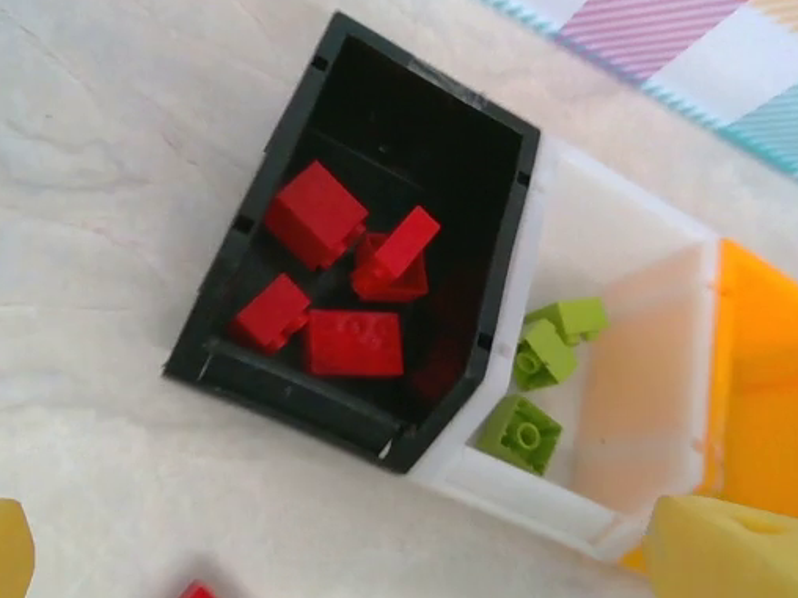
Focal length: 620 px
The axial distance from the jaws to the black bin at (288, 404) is 15cm.
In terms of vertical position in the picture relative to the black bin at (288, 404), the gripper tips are further down.
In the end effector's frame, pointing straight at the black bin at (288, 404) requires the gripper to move down.
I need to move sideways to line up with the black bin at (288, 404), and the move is 2cm left.
